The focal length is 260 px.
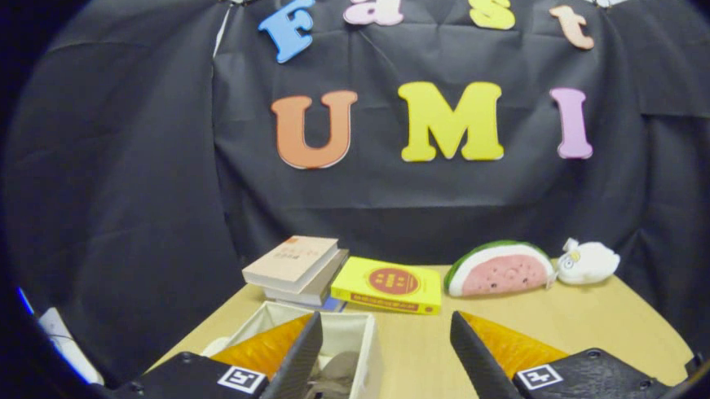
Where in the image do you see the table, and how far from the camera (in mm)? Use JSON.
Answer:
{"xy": [581, 326], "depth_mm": 350}

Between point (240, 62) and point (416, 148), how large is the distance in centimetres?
95.4

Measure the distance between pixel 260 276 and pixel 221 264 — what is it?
0.576 m

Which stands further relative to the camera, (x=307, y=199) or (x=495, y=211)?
(x=307, y=199)

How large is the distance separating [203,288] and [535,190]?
54.44 inches

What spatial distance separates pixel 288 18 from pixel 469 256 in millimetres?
1383

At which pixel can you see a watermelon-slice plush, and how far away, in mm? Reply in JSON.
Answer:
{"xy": [502, 269], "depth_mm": 563}

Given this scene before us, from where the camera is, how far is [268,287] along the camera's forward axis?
571 mm

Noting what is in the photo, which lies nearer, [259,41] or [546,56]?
[546,56]

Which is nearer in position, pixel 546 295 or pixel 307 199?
pixel 546 295

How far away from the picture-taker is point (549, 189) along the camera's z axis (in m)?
0.775

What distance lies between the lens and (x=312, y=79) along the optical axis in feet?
3.161

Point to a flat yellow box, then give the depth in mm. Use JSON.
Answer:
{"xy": [390, 284], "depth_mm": 617}

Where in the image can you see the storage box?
(365, 375)

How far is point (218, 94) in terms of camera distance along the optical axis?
3.301ft

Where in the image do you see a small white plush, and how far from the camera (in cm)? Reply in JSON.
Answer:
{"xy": [588, 261], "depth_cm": 47.8}

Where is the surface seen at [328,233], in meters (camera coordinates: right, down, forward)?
(-0.106, 0.149, 1.013)

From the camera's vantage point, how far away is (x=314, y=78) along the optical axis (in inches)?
37.84

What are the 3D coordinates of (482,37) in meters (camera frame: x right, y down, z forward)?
(0.465, -0.738, 0.740)

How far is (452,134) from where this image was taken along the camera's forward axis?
850 mm

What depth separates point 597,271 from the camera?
45.1 cm

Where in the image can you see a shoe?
[332, 388]

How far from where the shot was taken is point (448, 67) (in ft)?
2.651
